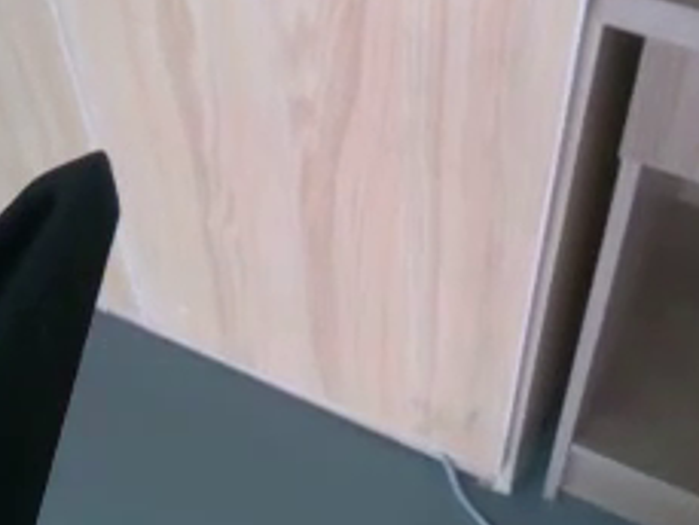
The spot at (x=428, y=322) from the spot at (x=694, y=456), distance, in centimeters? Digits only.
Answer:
31.4
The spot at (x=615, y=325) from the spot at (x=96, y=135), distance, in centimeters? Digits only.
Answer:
47.7
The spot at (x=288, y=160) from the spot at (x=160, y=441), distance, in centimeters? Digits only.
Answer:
43.1
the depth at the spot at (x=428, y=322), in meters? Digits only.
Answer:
0.838
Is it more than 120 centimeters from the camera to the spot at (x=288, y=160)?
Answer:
no
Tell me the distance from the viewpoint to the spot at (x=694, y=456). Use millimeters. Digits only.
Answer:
945
